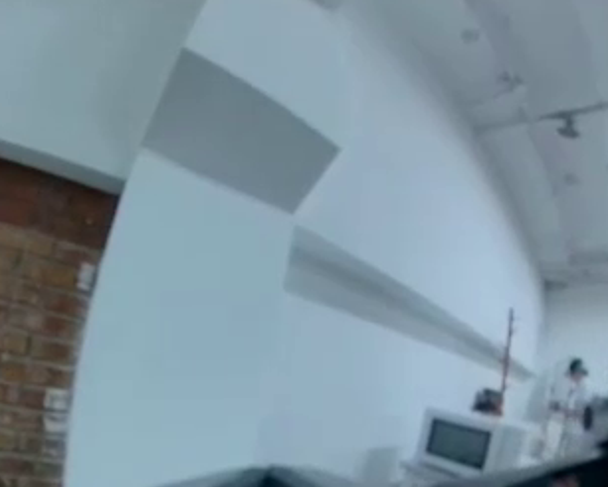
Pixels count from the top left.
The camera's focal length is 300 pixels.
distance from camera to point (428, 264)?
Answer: Roughly 138.7 cm from the viewpoint.
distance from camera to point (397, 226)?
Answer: Roughly 122.8 cm from the viewpoint.
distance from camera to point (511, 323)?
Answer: Roughly 194.3 cm from the viewpoint.
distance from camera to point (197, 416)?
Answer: Roughly 51.1 cm from the viewpoint.
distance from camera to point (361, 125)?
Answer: Roughly 119.9 cm from the viewpoint.
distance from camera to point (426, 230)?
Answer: Roughly 142.9 cm from the viewpoint.
